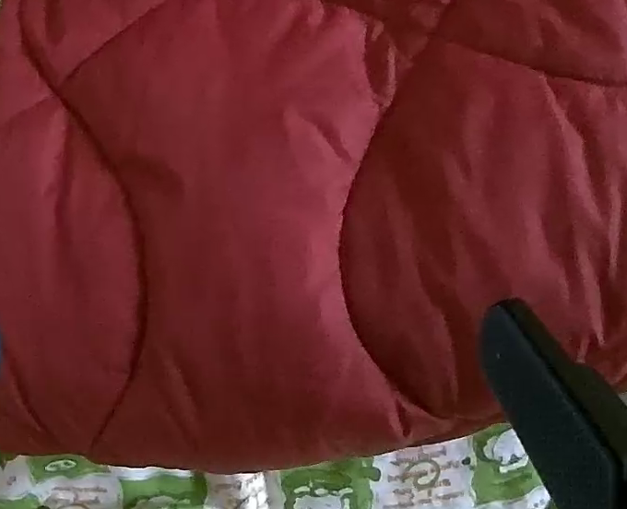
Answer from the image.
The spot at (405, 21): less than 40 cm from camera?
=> Yep.
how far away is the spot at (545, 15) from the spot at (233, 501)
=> roughly 22.9 cm
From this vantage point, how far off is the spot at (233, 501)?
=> Its depth is about 23.5 cm.
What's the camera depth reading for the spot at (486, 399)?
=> I'd estimate 16.5 cm.
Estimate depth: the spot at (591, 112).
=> Its depth is about 16.1 cm.
